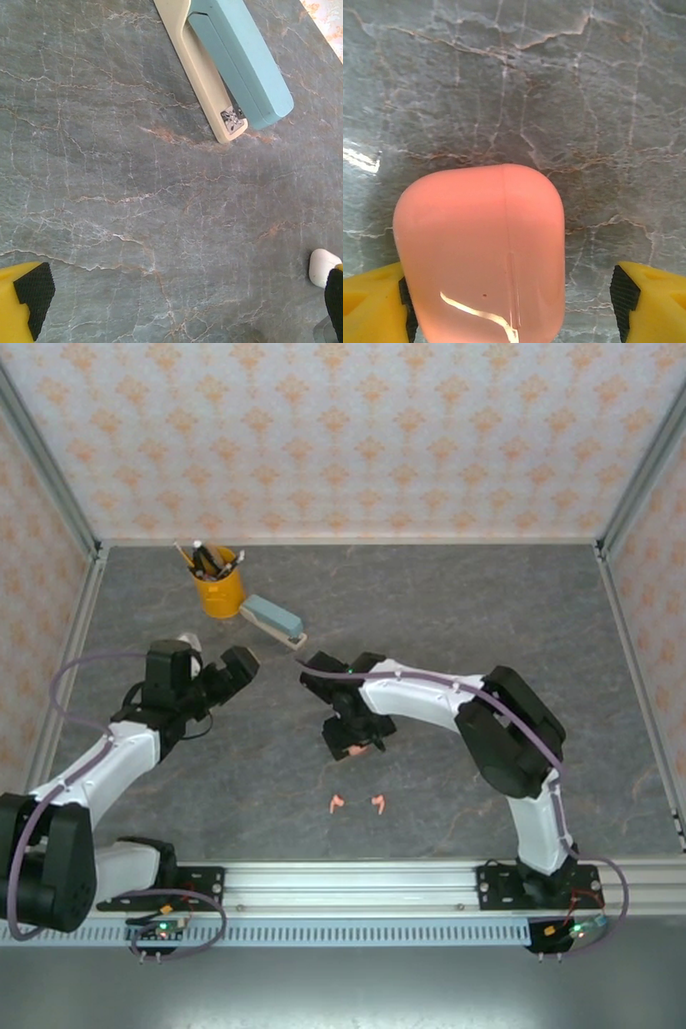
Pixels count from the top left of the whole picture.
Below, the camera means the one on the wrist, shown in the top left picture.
**Question:** Compute the depth of the surface at <52, 236> in camera coordinates. (Unit: centimetres)
**Answer:** 16.5 cm.

**Question:** Hey, which is nearer the camera, the surface at <81, 219> or the stapler seen at <239, 64>?
**Answer:** The surface at <81, 219>.

**Question:** Does the surface at <10, 69> sit beyond the 6.8 cm mark from the camera? (yes/no)
**Answer:** Yes.

**Question:** Does the surface at <245, 154> appear deeper in the image than the surface at <114, 239>? (yes/no)
**Answer:** Yes.

**Question:** Please tell me the depth of the surface at <233, 77> as seen from the camera. (Unit: centimetres)
**Answer:** 21.6 cm.

